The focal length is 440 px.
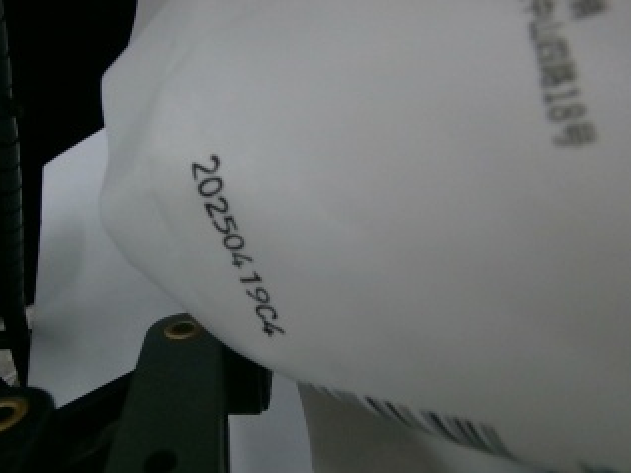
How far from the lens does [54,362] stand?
0.675 ft

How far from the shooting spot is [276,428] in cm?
14.4

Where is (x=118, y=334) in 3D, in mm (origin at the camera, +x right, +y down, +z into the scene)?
(-92, 46, 202)

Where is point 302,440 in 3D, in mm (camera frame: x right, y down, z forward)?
(-4, 65, 138)

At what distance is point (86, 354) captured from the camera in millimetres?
201

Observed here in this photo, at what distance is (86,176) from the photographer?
327mm

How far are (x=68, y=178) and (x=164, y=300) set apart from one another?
19.5cm

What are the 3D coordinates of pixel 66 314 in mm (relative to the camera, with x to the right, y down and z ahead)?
(-130, 41, 227)

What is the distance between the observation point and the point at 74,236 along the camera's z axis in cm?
27.5

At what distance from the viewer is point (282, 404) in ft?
0.488

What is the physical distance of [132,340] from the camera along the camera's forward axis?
0.643 ft

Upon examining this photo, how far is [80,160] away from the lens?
0.353 meters

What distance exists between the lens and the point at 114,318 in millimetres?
210

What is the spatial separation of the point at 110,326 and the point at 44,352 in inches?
1.53
